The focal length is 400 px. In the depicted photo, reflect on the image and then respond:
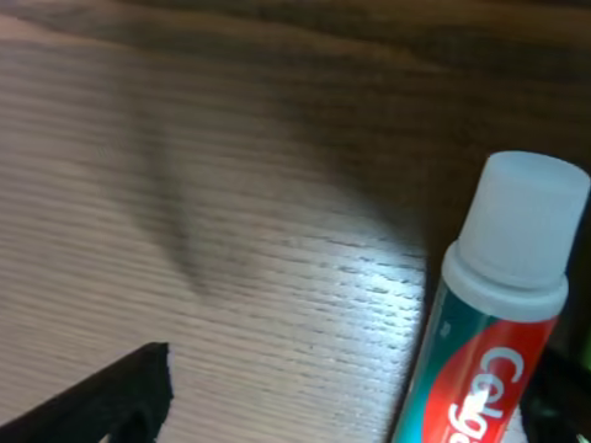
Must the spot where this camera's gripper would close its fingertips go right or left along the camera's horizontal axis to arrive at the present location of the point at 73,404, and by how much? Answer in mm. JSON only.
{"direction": "left", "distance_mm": 46}

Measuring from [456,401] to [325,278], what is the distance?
0.039 meters

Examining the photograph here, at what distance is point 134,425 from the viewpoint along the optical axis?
0.088 metres

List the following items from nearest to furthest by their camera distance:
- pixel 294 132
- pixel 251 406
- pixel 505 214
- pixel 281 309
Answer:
pixel 505 214
pixel 294 132
pixel 281 309
pixel 251 406

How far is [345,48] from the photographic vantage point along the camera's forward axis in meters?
0.073

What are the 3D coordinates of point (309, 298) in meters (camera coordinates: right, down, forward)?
(0.004, 0.020, 0.103)

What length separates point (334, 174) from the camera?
3.36 inches

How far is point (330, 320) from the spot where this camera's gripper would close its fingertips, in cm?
1.2

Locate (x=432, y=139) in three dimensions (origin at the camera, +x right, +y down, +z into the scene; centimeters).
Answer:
(2.7, -1.6, 7.5)

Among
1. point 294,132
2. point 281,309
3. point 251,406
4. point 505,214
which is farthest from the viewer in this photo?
point 251,406

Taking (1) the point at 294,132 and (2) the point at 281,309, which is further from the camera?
(2) the point at 281,309

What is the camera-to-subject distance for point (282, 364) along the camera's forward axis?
117mm

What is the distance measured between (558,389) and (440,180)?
0.147ft

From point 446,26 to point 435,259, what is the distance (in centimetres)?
4.7

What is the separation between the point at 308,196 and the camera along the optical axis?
0.090 m

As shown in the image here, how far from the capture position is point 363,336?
0.103m

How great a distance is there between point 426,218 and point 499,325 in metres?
0.027

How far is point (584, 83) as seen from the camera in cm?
6.3

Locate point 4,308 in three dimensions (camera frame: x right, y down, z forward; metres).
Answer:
(-0.099, 0.030, 0.146)

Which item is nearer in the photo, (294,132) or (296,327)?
(294,132)

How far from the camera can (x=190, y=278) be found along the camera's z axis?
0.369 feet

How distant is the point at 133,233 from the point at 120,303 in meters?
0.028

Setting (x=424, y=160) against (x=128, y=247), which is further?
(x=128, y=247)

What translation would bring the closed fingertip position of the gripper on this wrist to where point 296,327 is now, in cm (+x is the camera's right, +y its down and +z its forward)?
(-0.8, -0.5, 1.4)

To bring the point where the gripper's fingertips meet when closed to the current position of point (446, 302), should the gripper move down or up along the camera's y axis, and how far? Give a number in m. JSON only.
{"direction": "up", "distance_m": 0.019}

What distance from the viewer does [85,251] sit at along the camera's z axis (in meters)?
0.120

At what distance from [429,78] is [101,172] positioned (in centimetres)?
8.2
